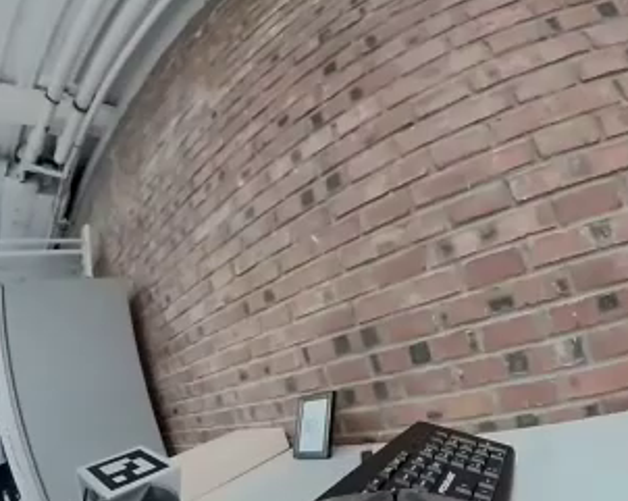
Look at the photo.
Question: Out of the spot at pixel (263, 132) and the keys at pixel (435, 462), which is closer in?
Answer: The keys at pixel (435, 462)

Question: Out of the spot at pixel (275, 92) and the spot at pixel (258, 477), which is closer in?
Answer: The spot at pixel (258, 477)

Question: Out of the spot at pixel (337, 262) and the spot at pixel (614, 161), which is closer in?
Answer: The spot at pixel (614, 161)

